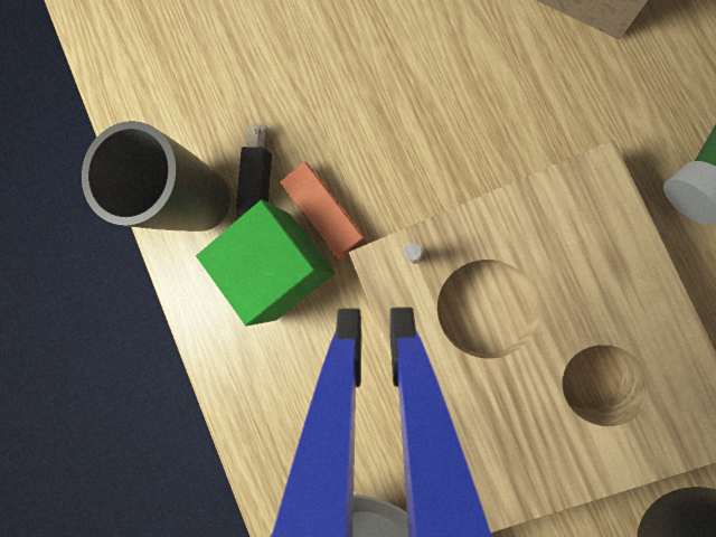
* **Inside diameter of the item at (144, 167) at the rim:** 1.7in
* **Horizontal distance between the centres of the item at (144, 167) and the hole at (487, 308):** 7.4in
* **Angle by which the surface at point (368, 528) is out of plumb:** 90 deg
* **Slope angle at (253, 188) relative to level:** 1 deg
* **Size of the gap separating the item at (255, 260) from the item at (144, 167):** 0.8in
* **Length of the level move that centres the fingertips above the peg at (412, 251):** 1.1in
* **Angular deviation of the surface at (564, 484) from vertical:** 90 deg
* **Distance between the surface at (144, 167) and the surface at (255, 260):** 3.6in
